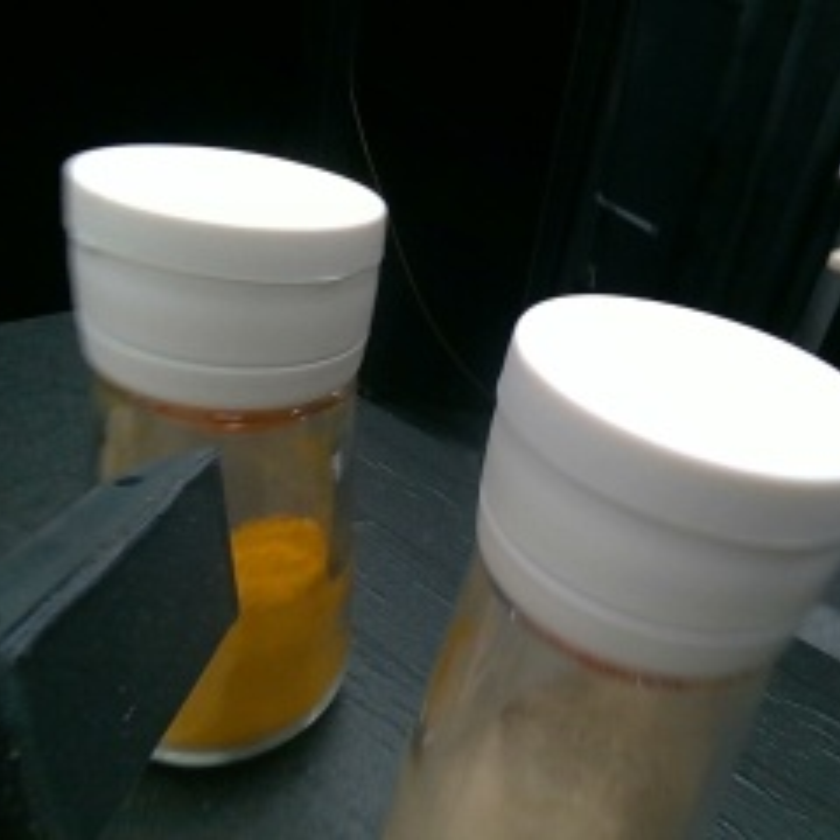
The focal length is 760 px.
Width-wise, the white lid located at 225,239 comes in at 5 centimetres.
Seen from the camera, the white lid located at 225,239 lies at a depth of 12 centimetres.
